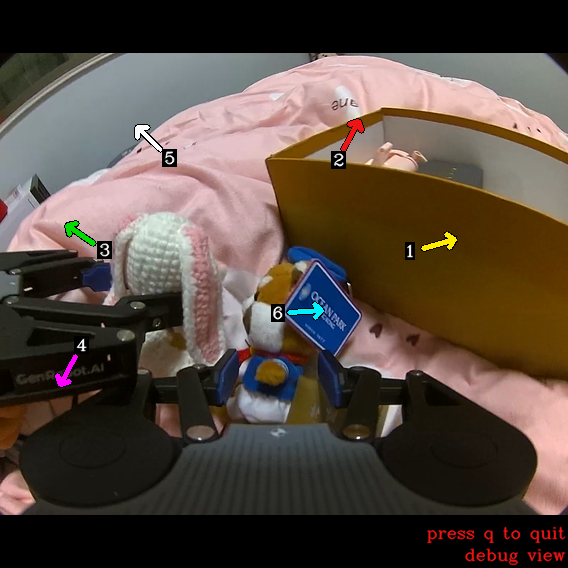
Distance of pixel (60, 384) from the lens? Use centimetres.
Approx. 5.6 cm.
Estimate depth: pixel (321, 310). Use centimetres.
Approx. 15.5 cm.
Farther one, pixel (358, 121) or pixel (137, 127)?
Pixel (137, 127).
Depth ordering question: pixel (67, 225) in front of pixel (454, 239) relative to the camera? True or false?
False.
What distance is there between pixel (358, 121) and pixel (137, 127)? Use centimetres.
Approx. 123.3 cm.
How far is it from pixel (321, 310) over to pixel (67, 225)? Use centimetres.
Approx. 21.0 cm.
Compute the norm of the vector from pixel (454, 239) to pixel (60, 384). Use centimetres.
Approx. 18.1 cm.
